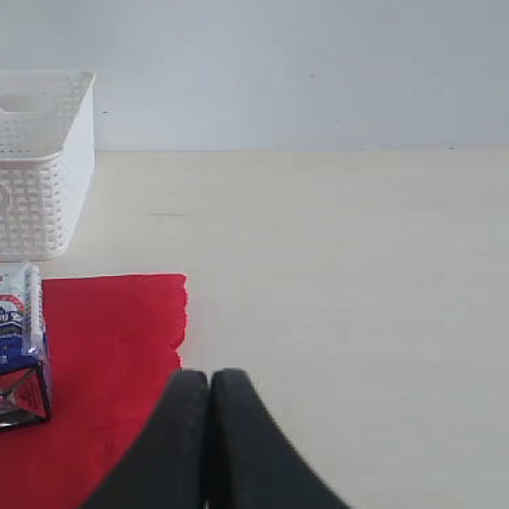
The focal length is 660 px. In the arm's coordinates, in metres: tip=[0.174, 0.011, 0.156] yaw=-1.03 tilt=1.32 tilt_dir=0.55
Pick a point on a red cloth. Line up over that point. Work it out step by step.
Red cloth: at (116, 327)
Going straight down, the gripper lands: below the picture
Error right in the picture: about -0.062 m
Error up in the picture: about 0.240 m
Picture right, in the arm's axes = (cos(yaw), sin(yaw)) = (cos(-1.03), sin(-1.03)) = (0.515, -0.857)
Picture up, in the arm's axes = (-sin(yaw), cos(yaw)) = (0.857, 0.515)
Move = error right * picture right + error up * picture up = -0.062 * (0.515, -0.857) + 0.240 * (0.857, 0.515) = (0.174, 0.177) m
New position = tip + move = (0.174, 0.011) + (0.174, 0.177) = (0.348, 0.188) m
Length of the move = sqrt(0.174^2 + 0.177^2) = 0.248 m
Lined up to begin with (within 0.02 m)? 0.248 >= 0.02, so no
